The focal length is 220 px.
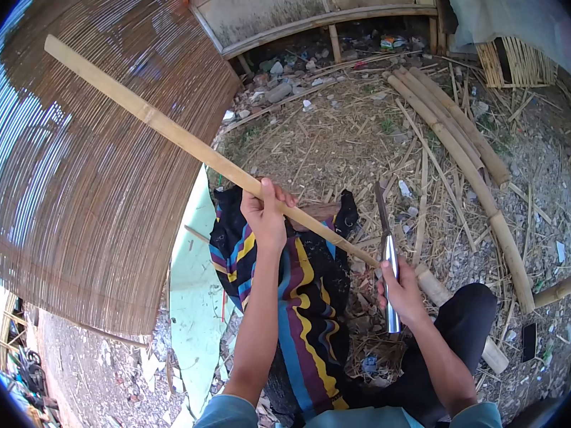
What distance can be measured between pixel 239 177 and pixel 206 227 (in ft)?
3.396

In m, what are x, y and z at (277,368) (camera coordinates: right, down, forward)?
(-0.018, 0.303, 0.353)

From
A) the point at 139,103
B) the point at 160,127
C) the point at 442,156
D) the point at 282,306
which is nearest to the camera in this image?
the point at 139,103

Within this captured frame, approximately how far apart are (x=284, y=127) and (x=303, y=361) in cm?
135.5

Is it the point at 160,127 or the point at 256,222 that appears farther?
the point at 256,222

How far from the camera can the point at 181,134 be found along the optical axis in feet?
0.791

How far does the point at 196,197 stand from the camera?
4.550 ft

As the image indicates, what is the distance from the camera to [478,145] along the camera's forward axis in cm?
76.1

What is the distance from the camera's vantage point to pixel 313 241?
36.81 inches

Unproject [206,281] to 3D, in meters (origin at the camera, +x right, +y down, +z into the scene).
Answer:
(-0.427, 0.368, 1.100)

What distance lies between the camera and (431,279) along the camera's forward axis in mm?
628

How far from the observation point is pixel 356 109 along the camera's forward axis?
1.225m

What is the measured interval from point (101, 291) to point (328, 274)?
3.698 ft

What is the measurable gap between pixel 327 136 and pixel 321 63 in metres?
1.151

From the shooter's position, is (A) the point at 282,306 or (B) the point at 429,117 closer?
(A) the point at 282,306

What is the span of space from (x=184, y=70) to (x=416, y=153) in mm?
1481

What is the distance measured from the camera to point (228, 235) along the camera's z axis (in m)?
1.124

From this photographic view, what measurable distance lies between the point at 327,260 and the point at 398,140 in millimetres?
753

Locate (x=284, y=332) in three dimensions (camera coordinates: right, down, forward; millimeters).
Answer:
(-2, 225, 372)

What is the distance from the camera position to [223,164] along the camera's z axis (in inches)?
11.43

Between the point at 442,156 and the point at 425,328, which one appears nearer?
the point at 425,328

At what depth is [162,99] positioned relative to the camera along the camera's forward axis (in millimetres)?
1009

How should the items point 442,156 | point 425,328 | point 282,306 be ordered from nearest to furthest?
point 425,328, point 282,306, point 442,156
